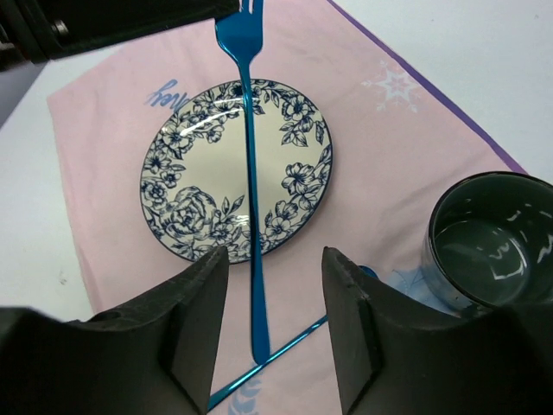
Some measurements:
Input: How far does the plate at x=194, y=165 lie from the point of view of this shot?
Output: The distance from the camera to the plate at x=194, y=165 is 0.390 meters.
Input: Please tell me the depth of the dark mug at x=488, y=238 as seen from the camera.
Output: The camera is separated from the dark mug at x=488, y=238 by 0.278 meters.
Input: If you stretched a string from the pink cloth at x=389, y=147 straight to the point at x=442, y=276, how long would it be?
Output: The estimated distance from the point at x=442, y=276 to the pink cloth at x=389, y=147 is 0.160 meters.
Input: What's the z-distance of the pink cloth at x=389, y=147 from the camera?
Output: By my estimate, the pink cloth at x=389, y=147 is 0.336 meters from the camera.
